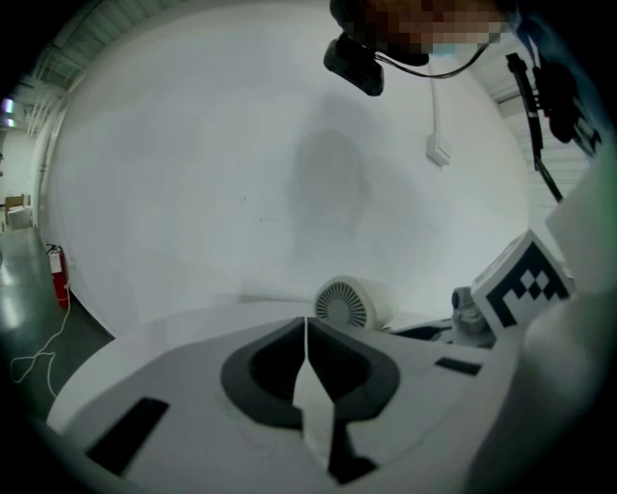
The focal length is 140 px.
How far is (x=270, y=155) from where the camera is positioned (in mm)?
321

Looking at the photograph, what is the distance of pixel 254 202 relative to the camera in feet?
1.107

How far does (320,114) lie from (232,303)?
578mm

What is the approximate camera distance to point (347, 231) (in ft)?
1.223

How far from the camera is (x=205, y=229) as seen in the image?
33.6 centimetres

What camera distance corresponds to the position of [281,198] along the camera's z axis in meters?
0.343

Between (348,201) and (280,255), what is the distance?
0.225 meters

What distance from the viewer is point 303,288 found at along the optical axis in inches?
15.19

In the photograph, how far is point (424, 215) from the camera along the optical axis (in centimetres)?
39.7

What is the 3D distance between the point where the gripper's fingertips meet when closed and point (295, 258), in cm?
26.5

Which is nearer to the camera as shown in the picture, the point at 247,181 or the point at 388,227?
the point at 247,181

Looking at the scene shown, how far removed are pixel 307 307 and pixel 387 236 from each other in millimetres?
302

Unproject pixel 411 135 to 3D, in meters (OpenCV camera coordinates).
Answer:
(0.329, -0.360, 0.344)

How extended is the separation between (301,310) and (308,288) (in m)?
0.064

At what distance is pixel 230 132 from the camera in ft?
0.975

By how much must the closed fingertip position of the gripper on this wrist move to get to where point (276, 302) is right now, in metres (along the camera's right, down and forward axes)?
(-0.100, 0.102, 0.275)

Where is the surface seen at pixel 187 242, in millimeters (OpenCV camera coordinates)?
(-340, -12, 337)

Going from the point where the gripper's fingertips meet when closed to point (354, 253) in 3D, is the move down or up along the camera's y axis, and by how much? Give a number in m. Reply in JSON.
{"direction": "up", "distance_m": 0.036}

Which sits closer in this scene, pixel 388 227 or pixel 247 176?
pixel 247 176

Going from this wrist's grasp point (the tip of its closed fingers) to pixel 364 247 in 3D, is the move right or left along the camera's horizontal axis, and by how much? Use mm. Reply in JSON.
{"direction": "right", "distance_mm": 145}

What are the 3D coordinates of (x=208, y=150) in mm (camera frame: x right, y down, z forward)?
(-268, -258, 299)

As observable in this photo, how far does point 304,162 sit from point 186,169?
32.6cm

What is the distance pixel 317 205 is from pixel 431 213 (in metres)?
0.393

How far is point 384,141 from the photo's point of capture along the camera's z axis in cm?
34.1
